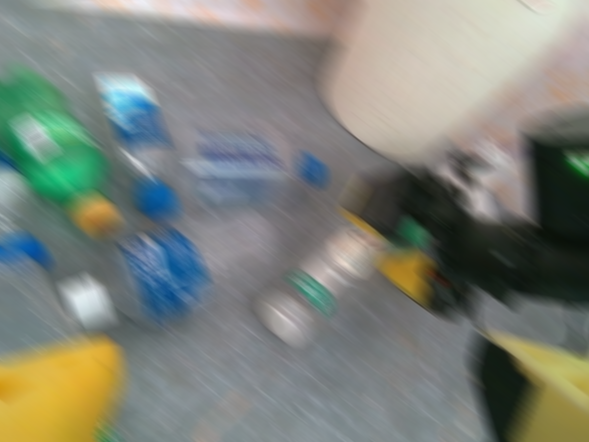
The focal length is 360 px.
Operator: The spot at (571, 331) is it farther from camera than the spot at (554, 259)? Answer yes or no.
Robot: Yes
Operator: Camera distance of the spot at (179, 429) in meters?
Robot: Approx. 0.262 m
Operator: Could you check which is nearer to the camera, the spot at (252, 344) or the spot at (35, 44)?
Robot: The spot at (252, 344)
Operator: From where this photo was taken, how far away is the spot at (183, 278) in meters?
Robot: Approx. 0.263 m
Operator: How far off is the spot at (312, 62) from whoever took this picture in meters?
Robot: Approx. 0.613 m
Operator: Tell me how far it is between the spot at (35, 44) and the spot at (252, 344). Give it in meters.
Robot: Approx. 0.405 m
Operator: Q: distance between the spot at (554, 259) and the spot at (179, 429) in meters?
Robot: Approx. 0.281 m
